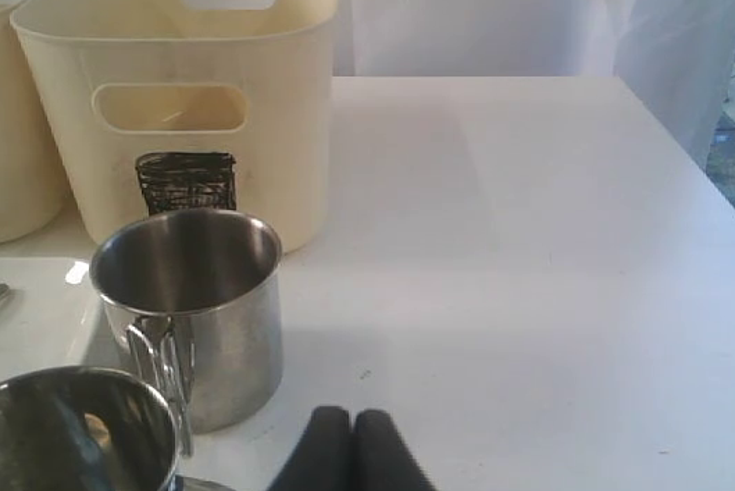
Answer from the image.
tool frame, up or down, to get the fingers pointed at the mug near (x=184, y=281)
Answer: Down
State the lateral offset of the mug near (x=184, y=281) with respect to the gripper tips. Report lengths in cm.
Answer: 9.1 centimeters to the left
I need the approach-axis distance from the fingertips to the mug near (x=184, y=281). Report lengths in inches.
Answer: Approximately 10.3 inches
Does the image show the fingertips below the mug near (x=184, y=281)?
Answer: Yes
